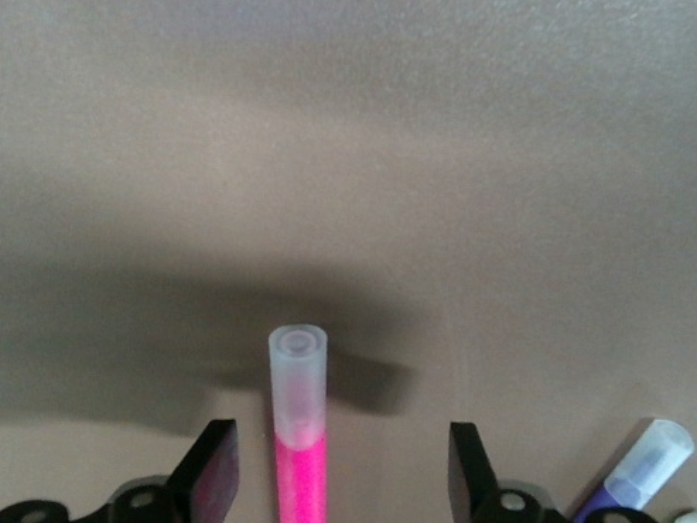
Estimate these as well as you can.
Query: A puck slides from the blue marker seen at 662,448 horizontally toward the left border of the image. Will it go over the image's central vertical line?
Result: Yes.
Query: If you crop this photo a little at a time from the bottom edge, which of the pink marker seen at 297,348 or the blue marker seen at 662,448 gets cut off first?
Result: The blue marker.
Query: Which side of the blue marker seen at 662,448, right or left as the camera sees it, would you poke so that it slides farther from the pink marker seen at 297,348?
Result: Left.
Query: If the photo is rotated 90 degrees clockwise, which ends up farther left: the pink marker seen at 297,348 or the blue marker seen at 662,448?
Result: The blue marker.
